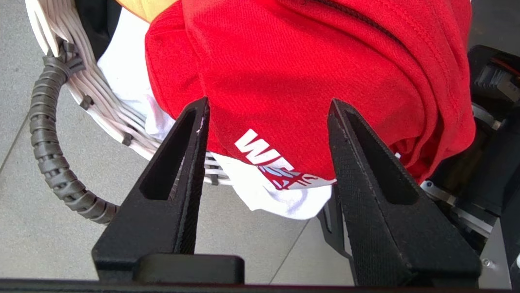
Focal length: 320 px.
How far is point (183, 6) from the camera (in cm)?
18.2
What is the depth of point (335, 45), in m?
0.166
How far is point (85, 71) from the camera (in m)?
0.228
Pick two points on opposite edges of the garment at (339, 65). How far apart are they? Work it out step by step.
True span: about 19.5 cm
Edges: (147, 65), (467, 65)
Span in the image = 467 - 147 = 320 px
